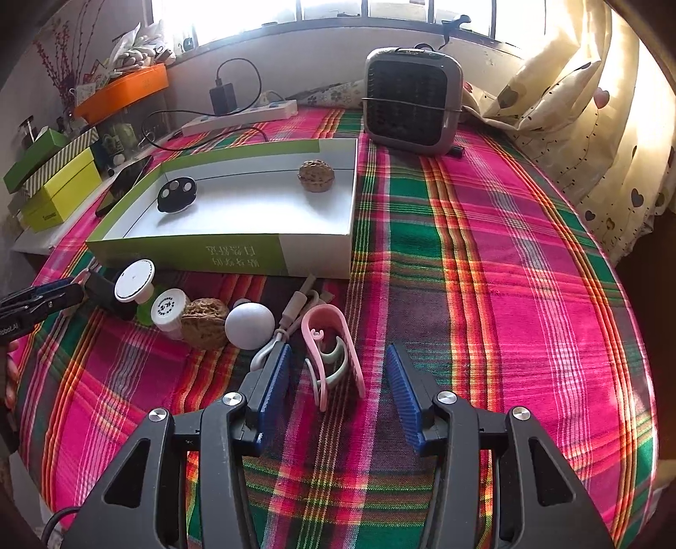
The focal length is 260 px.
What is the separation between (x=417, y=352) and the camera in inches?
4.96

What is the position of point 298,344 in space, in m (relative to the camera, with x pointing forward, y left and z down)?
(0.133, 0.020, 0.032)

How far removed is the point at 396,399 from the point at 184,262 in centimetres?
15.6

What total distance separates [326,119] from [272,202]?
0.283m

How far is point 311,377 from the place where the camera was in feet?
0.392

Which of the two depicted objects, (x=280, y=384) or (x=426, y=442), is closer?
(x=426, y=442)

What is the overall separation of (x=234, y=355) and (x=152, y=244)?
0.099 m

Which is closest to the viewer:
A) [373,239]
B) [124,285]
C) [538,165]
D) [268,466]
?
[268,466]

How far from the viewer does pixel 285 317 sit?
0.424 ft

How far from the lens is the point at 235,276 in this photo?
0.164m

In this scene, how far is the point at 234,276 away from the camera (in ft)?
0.537

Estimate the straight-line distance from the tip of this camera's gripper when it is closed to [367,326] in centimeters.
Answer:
2.2

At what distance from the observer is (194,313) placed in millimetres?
119

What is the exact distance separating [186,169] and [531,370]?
0.370m

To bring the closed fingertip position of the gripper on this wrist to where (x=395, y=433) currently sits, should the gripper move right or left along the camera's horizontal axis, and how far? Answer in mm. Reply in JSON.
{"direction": "right", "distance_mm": 25}

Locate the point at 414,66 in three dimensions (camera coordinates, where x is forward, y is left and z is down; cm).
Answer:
(19.4, -8.3, -23.0)

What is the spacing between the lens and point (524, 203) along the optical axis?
0.215 meters

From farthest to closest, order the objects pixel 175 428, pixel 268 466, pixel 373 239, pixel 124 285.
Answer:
pixel 373 239 → pixel 124 285 → pixel 268 466 → pixel 175 428

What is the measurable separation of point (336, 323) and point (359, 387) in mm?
33

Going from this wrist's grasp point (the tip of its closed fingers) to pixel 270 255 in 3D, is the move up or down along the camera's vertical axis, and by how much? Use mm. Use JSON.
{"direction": "up", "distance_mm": 52}

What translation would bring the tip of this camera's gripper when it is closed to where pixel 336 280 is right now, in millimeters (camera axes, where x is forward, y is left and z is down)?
(28, 1, -38)

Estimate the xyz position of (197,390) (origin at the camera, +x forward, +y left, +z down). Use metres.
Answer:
(0.115, 0.073, 0.057)

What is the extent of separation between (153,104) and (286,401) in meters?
0.742

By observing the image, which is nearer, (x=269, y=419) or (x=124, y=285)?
(x=269, y=419)

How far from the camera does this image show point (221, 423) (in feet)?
0.206

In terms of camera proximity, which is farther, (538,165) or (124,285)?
(538,165)

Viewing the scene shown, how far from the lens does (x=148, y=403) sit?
0.108 metres
